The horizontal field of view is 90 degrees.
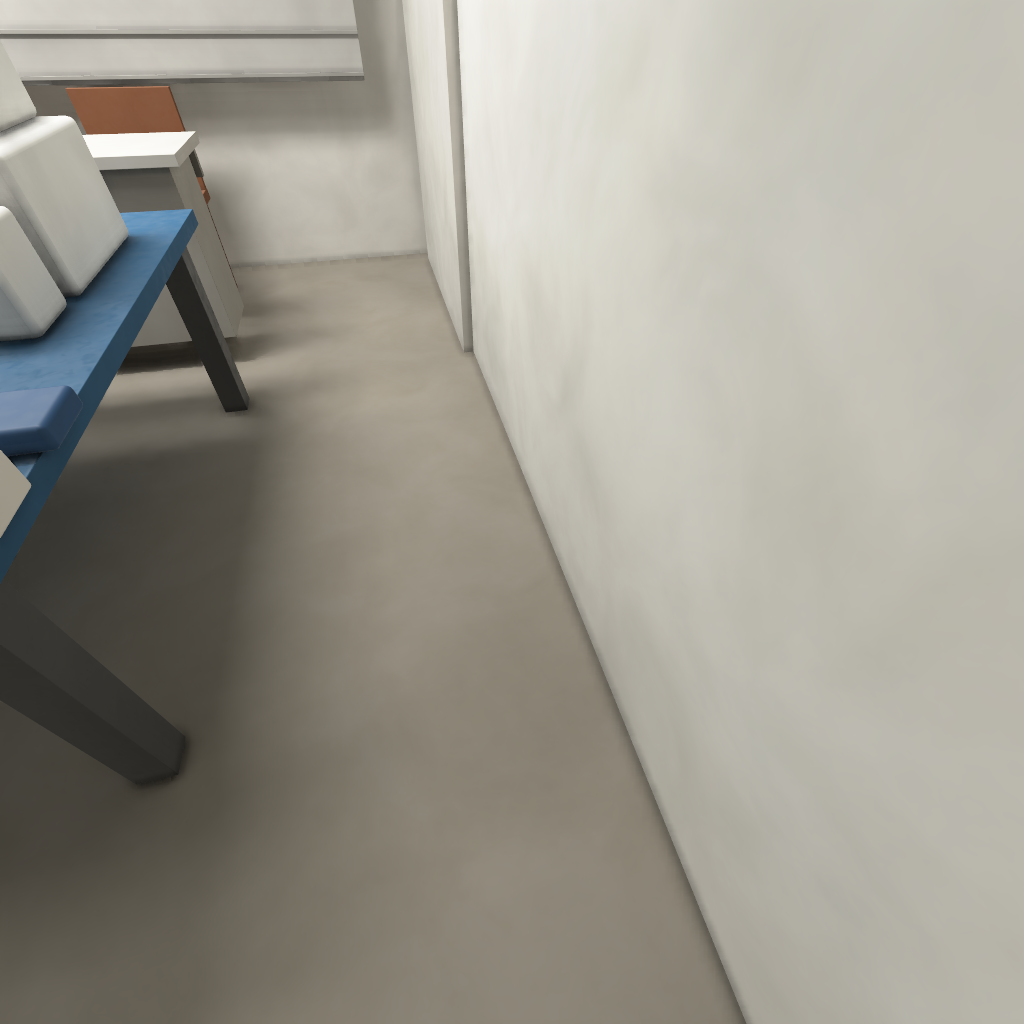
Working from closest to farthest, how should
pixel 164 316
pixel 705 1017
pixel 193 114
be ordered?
pixel 705 1017 < pixel 164 316 < pixel 193 114

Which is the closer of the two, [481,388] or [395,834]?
[395,834]

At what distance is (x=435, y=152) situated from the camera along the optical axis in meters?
2.38

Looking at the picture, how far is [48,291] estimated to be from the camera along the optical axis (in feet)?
3.78

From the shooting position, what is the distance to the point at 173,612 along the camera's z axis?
1.49 meters

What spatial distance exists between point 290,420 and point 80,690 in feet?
4.74

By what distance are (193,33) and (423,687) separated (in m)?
3.20

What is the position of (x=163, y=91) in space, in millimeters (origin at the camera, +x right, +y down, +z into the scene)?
(-1676, -2023, 2450)

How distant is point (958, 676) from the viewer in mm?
425

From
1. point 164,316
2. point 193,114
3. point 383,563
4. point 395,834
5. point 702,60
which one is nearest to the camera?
point 702,60

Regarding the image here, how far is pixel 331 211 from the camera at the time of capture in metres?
3.26

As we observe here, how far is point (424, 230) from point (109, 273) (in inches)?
98.35

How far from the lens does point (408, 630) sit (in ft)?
4.78

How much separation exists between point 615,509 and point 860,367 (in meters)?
0.65

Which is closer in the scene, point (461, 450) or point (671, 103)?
point (671, 103)

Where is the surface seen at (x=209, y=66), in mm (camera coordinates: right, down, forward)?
(-1493, -2199, 2514)

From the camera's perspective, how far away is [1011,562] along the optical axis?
37.2 centimetres

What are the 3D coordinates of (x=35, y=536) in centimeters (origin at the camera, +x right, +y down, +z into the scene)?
(-158.3, 8.1, 169.2)

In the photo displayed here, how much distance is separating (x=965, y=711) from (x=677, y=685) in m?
0.55

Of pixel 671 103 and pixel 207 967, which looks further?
pixel 207 967

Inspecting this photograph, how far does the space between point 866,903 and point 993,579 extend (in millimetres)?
431

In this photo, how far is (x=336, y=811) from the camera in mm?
1134

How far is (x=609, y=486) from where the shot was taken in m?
1.11
